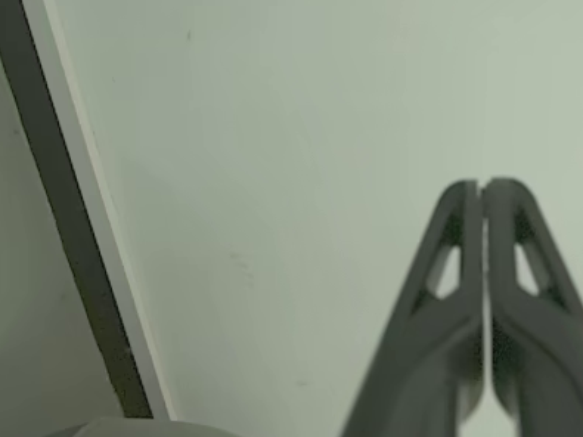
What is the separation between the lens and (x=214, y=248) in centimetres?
89.7

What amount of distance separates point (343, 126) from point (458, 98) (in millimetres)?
126

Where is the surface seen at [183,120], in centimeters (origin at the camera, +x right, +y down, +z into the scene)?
(-10.9, -10.5, 80.3)

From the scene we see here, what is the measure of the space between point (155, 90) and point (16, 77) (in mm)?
143

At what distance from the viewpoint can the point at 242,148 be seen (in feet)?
2.640

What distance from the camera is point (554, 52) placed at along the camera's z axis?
65.2 cm

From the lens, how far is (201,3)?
2.359ft

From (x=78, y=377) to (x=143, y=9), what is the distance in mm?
487

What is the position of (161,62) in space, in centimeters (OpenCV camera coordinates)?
(-12.8, -15.9, 76.8)

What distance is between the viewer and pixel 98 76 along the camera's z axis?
0.798 metres

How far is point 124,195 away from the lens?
883 mm

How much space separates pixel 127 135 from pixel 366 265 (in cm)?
30.1

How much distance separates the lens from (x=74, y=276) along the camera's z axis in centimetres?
96.7

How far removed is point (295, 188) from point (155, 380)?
383mm

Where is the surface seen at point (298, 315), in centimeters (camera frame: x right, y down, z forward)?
(1.4, 11.9, 92.9)

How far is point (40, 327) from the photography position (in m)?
0.912

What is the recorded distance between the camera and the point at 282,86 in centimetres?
74.9
